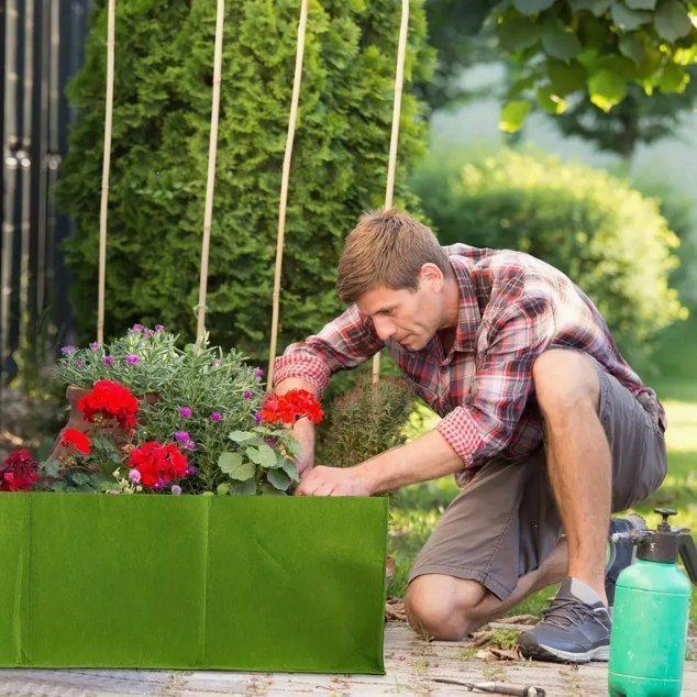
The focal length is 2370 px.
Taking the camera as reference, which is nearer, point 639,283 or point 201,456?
point 201,456

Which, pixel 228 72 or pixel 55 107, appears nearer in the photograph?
pixel 228 72

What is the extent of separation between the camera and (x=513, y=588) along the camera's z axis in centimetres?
552

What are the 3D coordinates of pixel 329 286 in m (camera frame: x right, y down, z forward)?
(-0.06, -0.20, 7.82)

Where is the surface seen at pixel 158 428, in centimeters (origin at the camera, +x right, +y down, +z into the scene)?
(-40, 17, 497)

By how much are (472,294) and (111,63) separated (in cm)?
189

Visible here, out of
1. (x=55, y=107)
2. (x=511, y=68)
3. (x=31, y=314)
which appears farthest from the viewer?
(x=511, y=68)

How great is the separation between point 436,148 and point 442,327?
19229mm

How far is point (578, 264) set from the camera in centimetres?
1486

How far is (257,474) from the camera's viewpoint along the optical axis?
15.7 ft

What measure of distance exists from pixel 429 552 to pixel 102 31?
311 centimetres

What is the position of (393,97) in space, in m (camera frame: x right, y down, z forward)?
(0.15, -0.82, 7.73)

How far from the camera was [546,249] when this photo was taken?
15350mm

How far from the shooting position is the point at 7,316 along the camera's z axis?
1218cm

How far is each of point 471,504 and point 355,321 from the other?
1.72 feet

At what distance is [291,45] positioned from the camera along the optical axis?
7562mm

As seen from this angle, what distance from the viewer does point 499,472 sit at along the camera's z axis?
567 centimetres

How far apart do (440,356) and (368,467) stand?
2.82 ft

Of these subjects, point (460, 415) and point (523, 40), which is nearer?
point (460, 415)

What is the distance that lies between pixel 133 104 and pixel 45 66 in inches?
234

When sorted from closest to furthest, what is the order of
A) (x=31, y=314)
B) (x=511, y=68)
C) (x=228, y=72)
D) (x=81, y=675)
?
(x=81, y=675), (x=228, y=72), (x=31, y=314), (x=511, y=68)

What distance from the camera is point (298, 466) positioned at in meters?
4.96

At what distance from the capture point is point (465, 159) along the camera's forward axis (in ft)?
72.4
